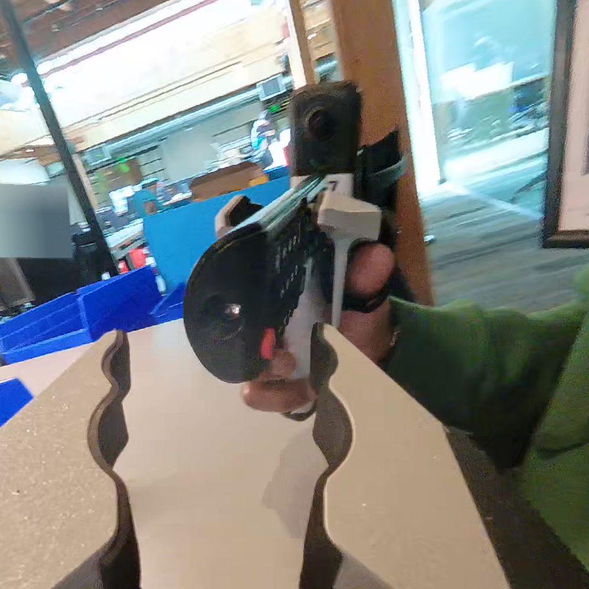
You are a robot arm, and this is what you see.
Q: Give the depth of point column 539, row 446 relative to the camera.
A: 0.301 metres.
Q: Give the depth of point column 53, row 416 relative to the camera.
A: 0.086 metres.
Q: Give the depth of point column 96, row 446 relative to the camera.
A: 0.080 metres.
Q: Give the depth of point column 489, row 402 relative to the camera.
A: 0.354 metres.
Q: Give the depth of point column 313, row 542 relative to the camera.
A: 0.072 metres.
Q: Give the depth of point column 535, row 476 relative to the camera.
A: 0.283 metres.
